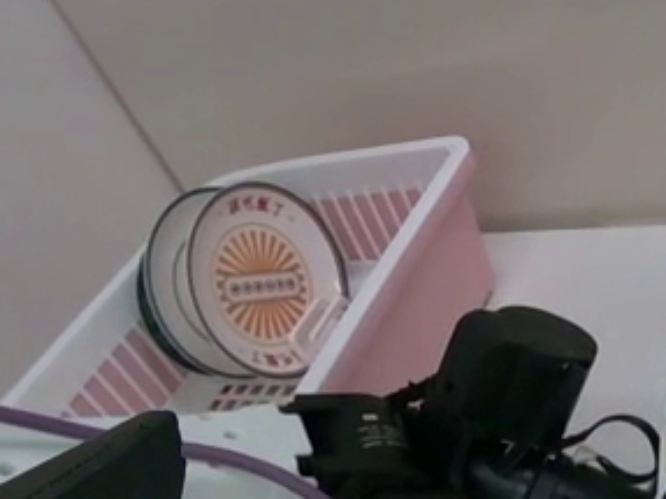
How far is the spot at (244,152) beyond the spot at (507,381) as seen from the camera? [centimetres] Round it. 62 cm.
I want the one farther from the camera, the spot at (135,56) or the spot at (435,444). The spot at (135,56).
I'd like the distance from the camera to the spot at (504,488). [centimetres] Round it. 44 cm.
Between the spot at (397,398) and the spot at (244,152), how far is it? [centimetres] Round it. 61 cm.
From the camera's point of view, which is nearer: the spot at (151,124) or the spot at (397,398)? The spot at (397,398).
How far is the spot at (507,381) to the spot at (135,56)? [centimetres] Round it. 73 cm.
